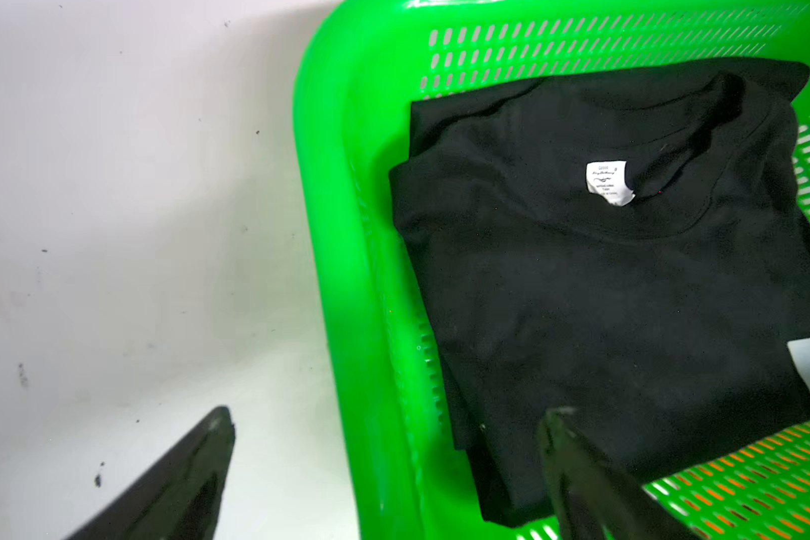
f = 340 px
camera-to-green basket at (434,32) distance ... 154 mm
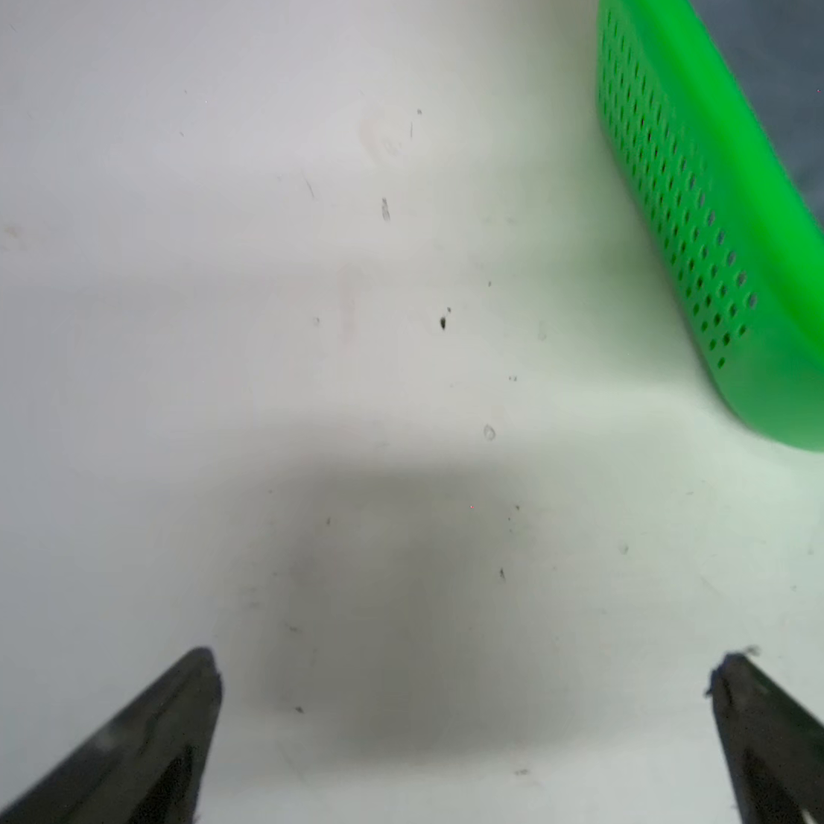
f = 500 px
camera-to-green basket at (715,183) distance ... 123 mm
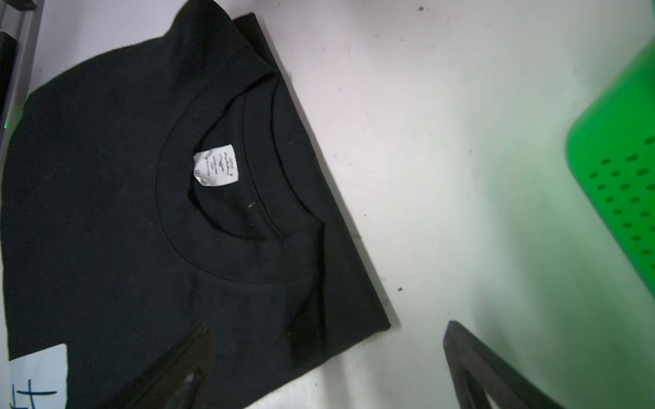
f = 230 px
camera-to-black t-shirt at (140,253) distance ... 158 mm
